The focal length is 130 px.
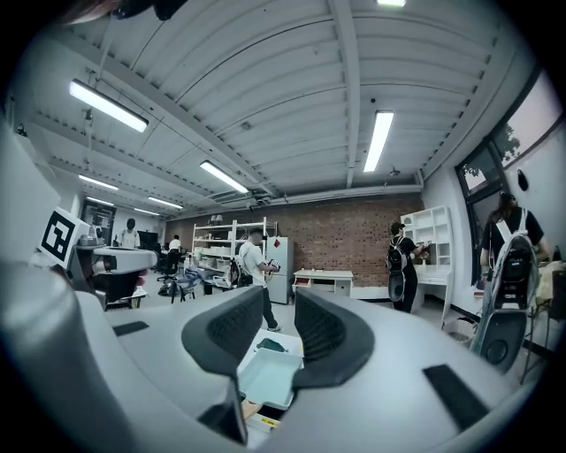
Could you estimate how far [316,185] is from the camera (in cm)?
345.3

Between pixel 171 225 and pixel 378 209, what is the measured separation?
28.738 feet

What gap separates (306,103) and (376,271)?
11.756 ft

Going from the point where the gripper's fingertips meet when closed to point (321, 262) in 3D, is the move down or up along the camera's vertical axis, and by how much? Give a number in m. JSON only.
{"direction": "down", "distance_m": 0.937}

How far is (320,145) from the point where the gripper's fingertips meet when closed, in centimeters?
247.5

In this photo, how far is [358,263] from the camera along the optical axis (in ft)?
9.584

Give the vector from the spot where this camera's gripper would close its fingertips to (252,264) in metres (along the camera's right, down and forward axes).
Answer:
(-0.348, 0.473, 1.533)

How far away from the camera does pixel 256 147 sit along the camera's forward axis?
2137 millimetres

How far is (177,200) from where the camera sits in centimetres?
445.8

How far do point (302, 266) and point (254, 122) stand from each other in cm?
329.9

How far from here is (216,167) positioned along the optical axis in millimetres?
2095

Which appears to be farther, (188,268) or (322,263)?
(322,263)

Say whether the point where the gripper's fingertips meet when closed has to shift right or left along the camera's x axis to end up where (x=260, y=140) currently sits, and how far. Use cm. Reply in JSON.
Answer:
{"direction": "left", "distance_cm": 32.0}

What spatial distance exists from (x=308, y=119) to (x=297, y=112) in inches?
7.14

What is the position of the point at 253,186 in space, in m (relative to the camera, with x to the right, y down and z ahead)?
(-0.737, -1.014, 3.531)

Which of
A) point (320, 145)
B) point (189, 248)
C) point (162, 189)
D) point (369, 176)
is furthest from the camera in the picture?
point (189, 248)

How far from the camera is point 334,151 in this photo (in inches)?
84.70

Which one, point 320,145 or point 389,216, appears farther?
point 389,216

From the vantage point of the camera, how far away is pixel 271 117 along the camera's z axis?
1.543 meters

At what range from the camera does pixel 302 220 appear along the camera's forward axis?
3.651 m

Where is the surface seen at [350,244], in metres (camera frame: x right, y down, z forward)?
(1.733, 0.522, 3.071)

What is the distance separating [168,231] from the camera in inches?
234.93

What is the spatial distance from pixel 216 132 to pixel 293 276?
344.8cm

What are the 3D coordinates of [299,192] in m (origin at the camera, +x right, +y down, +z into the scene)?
(0.565, -0.934, 3.935)

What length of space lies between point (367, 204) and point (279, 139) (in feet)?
8.693

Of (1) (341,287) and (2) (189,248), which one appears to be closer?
(1) (341,287)

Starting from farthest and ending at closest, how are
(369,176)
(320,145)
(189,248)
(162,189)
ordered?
(189,248), (162,189), (369,176), (320,145)
